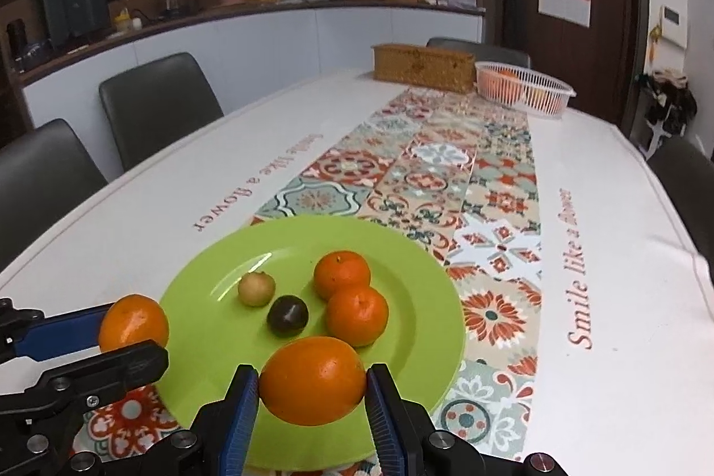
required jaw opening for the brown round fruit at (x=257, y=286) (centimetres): 3
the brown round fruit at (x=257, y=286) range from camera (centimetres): 25
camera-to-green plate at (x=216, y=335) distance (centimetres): 25
